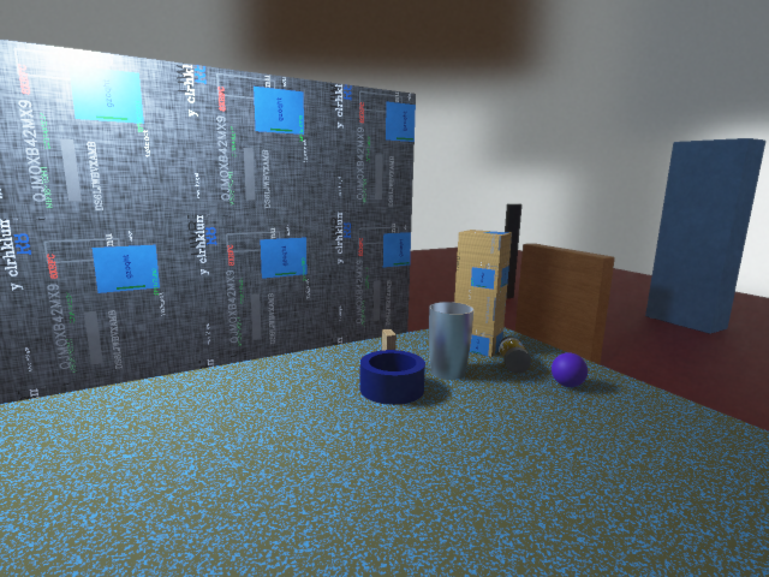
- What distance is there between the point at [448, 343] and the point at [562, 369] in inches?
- approx. 7 inches
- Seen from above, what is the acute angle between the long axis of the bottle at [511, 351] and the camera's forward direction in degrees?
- approx. 3°
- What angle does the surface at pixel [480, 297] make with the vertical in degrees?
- approx. 0°
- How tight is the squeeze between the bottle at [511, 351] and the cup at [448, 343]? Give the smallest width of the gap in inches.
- approx. 3 inches
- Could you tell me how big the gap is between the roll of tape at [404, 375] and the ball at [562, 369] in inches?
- approx. 9 inches
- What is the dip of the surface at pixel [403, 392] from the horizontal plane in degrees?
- approx. 90°
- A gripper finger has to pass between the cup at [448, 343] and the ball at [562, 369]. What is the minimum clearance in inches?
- approx. 5 inches
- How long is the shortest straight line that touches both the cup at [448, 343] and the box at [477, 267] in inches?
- approx. 3 inches
